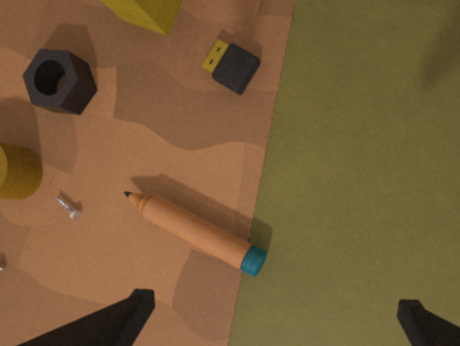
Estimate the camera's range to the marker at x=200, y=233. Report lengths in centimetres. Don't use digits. Twenty-two centimetres.
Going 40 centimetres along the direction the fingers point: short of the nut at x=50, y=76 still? No.
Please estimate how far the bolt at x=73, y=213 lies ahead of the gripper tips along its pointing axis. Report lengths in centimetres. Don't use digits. Twelve centimetres.
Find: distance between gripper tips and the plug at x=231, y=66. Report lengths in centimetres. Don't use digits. Sixteen centimetres.
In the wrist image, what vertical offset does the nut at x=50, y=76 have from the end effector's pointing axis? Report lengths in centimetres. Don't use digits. Up: nine centimetres.
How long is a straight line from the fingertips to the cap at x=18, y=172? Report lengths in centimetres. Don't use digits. Twenty-two centimetres.
